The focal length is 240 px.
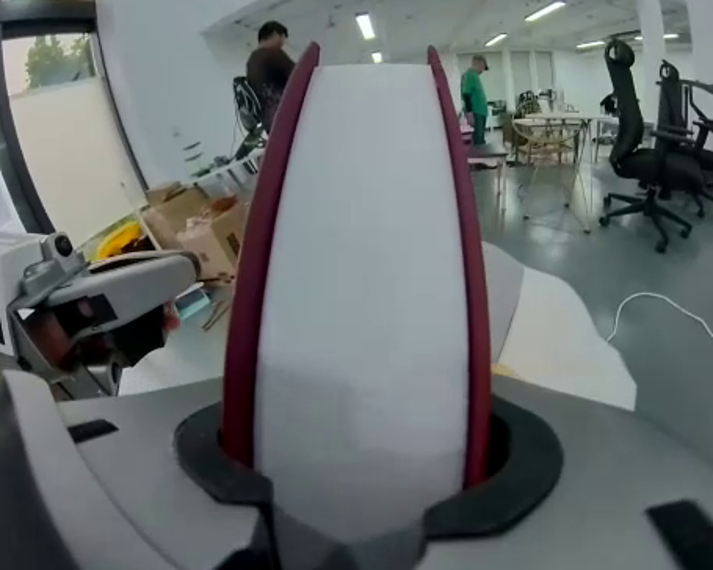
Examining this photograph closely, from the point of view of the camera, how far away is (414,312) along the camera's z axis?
102 millimetres

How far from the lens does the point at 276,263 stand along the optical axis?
0.344ft

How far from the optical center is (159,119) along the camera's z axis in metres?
1.382

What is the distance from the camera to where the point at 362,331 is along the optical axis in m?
0.102

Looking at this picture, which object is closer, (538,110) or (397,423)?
(397,423)

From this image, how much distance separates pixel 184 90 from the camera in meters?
1.542

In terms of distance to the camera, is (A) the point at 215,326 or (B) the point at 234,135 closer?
(A) the point at 215,326

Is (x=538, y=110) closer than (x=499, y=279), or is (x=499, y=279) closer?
(x=499, y=279)

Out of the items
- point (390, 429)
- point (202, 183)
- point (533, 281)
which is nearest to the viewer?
point (390, 429)

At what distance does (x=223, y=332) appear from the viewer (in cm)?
122.2

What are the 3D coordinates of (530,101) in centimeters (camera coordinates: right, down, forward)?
(307.7, -311.5, 275.0)

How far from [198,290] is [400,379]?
1906 mm

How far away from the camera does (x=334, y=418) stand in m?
0.099

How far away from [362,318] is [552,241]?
1513mm

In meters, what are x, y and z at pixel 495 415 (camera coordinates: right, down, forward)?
(0.070, 0.070, 0.106)

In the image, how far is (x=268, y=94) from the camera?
141.4 centimetres

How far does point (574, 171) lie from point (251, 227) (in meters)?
3.202

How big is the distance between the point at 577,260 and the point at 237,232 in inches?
80.95

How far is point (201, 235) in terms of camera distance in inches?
52.49

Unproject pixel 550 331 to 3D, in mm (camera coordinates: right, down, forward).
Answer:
(468, 128, 478)

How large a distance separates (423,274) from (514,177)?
264.4 centimetres

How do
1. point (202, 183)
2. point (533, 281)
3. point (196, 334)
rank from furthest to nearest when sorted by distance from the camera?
point (202, 183) → point (196, 334) → point (533, 281)

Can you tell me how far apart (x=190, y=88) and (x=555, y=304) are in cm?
319.0
